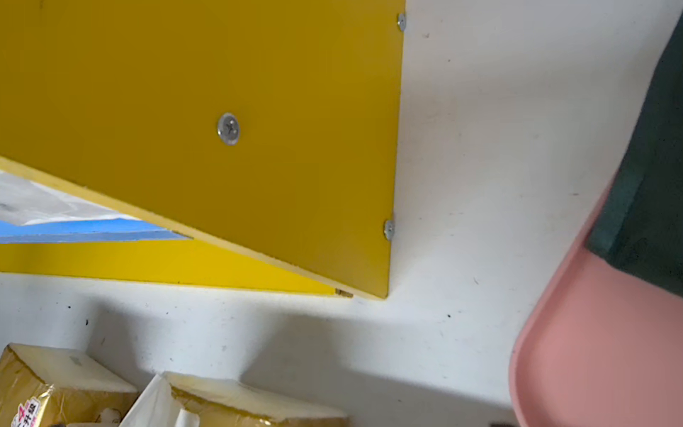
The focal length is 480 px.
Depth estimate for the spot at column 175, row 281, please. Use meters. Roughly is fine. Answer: 0.34 m
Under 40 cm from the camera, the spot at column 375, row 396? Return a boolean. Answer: true
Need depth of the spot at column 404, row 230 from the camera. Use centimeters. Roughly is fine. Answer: 27 cm
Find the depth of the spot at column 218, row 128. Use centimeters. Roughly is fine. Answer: 16 cm
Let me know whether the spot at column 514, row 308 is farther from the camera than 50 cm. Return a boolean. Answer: false
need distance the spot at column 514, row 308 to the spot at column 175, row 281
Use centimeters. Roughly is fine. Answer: 23 cm
